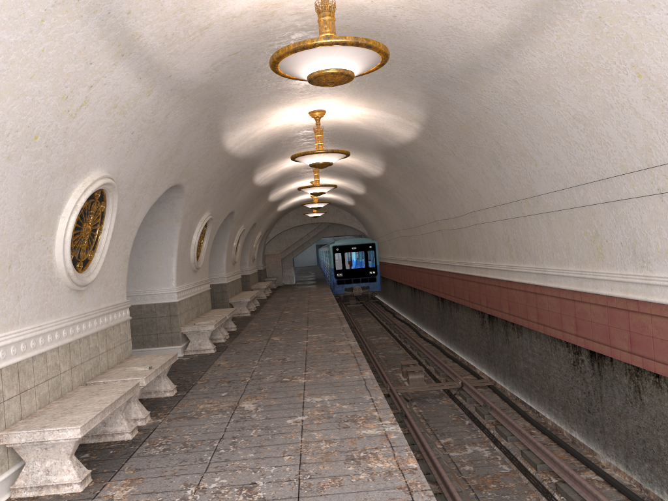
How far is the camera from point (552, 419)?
826cm

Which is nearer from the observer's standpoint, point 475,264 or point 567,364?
point 567,364

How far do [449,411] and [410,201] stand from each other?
6.70m

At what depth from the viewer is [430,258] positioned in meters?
15.4

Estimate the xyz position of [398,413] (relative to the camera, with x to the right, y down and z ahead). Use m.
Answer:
(1.00, 2.54, 9.01)

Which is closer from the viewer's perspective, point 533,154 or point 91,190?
point 91,190

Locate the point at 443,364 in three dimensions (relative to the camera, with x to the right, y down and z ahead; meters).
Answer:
(2.23, 2.32, 11.73)

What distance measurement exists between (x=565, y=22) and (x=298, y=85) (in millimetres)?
4183

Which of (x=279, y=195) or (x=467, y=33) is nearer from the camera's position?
(x=467, y=33)

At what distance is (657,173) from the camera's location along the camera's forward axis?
4.92 meters

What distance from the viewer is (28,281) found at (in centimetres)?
490

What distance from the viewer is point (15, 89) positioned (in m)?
3.84

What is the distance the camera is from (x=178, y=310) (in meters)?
10.3

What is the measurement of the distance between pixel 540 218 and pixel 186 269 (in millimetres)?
6631

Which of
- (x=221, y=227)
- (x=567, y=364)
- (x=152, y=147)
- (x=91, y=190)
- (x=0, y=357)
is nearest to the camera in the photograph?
(x=0, y=357)

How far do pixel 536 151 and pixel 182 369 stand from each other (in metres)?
6.04

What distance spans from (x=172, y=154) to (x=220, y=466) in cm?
434

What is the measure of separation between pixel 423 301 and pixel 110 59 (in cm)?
1395

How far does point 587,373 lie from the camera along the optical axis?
7062 millimetres

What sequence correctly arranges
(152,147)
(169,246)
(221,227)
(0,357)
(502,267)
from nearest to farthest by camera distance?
(0,357), (152,147), (502,267), (169,246), (221,227)

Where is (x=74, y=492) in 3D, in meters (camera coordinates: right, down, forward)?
(-1.96, 1.83, 4.36)

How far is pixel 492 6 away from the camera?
496 centimetres

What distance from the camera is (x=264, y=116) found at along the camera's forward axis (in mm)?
9109
